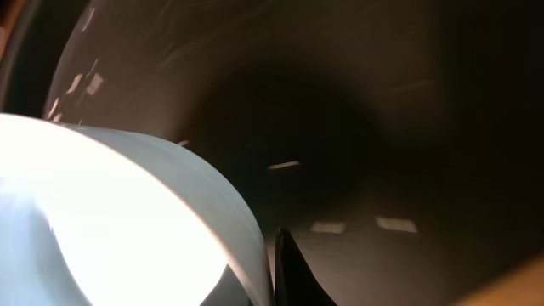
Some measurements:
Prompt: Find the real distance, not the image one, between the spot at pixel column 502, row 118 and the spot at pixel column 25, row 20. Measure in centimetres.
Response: It comes to 26.0 centimetres.

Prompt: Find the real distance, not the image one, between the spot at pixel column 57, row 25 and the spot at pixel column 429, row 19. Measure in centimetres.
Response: It comes to 21.1 centimetres.

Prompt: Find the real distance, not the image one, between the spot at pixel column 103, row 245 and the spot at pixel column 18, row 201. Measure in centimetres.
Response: It comes to 4.0 centimetres.

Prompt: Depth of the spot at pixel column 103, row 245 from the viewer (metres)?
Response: I'd say 0.125 metres.

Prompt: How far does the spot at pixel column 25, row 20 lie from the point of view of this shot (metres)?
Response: The camera is 0.158 metres from the spot at pixel column 25, row 20.

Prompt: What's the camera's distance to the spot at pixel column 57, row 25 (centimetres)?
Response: Somewhere near 16.7 centimetres.

